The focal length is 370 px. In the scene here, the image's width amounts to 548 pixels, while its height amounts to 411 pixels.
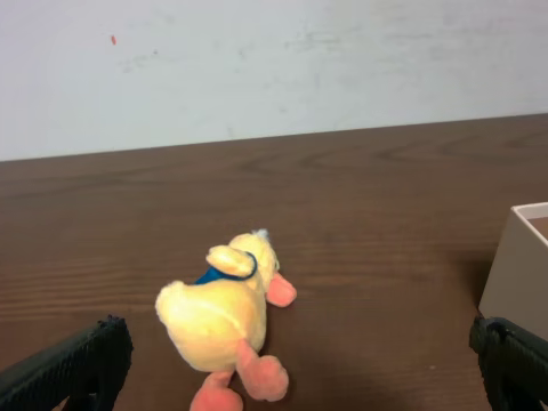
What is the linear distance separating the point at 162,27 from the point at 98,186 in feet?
0.77

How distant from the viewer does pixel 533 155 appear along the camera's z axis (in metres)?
0.49

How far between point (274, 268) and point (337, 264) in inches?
2.84

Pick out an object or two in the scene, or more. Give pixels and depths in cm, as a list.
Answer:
- duck (223, 320): 24.7 cm

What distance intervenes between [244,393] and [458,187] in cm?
34.4

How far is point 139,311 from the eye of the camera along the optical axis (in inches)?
12.99

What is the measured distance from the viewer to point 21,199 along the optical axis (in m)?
0.52

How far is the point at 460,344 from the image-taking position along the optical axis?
0.880 ft

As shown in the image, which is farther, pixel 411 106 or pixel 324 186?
pixel 411 106

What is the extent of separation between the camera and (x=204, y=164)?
0.55 meters

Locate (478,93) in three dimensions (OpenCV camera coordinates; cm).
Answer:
(32.8, -18.0, 56.9)

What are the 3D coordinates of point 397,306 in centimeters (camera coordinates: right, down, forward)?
(10.4, 8.5, 30.4)

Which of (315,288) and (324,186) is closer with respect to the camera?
(315,288)

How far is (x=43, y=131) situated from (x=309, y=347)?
0.54 m

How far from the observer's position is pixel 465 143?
537mm

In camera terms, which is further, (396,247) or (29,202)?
(29,202)

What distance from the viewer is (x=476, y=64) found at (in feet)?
1.78

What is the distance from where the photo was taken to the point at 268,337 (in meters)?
0.29
